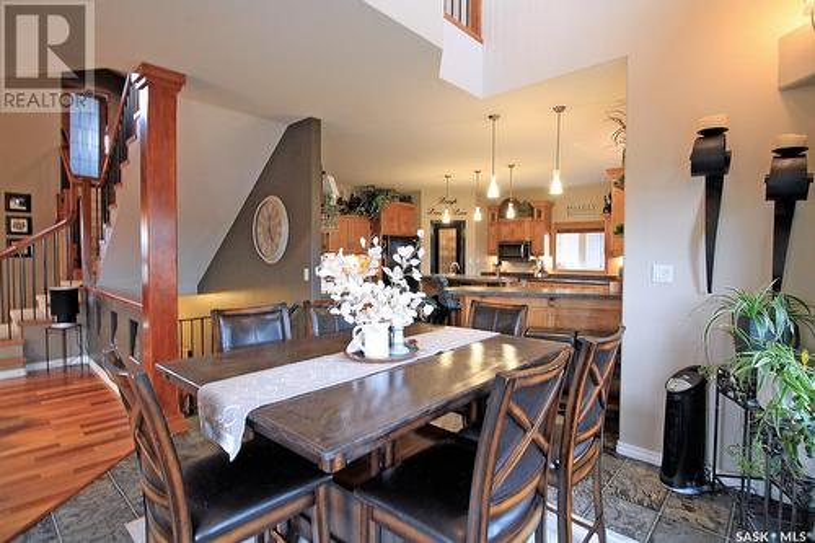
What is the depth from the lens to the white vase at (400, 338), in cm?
207.6
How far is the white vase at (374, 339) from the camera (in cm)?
193.5
